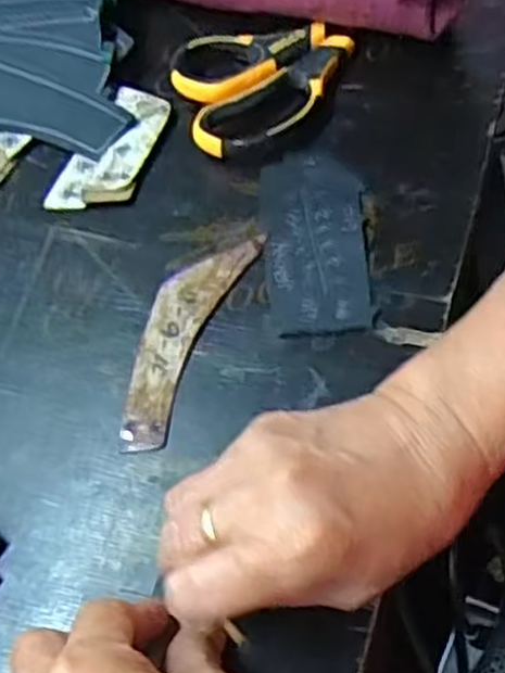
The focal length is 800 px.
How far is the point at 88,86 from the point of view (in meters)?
0.48

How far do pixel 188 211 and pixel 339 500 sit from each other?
0.23 meters

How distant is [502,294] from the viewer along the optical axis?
0.31 m

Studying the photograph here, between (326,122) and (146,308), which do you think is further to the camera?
(326,122)

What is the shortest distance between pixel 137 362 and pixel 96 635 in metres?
0.16

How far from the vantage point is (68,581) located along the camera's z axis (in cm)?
34.0

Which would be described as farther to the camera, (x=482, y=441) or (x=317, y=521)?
(x=482, y=441)

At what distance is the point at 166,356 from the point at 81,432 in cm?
5.4

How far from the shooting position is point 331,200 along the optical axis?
430mm

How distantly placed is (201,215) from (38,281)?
9.0cm

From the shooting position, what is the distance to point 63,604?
0.33m

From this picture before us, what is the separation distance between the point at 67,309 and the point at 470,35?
0.913ft

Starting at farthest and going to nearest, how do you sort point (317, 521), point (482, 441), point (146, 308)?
point (146, 308)
point (482, 441)
point (317, 521)

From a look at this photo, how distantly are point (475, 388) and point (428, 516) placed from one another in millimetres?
51

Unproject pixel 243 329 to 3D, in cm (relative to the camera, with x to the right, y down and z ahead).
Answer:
(-0.3, -0.2, 39.8)

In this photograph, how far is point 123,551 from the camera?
343 mm

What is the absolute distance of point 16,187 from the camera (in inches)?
18.49

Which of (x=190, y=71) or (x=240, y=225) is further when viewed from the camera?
(x=190, y=71)

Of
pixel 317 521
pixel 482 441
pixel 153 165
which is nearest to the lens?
pixel 317 521

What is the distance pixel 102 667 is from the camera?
0.790 ft

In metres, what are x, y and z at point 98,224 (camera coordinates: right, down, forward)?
(-0.079, -0.055, 0.447)

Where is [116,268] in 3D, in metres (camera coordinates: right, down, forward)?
(-0.068, -0.032, 0.430)

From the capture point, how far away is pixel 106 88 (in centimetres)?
48.5
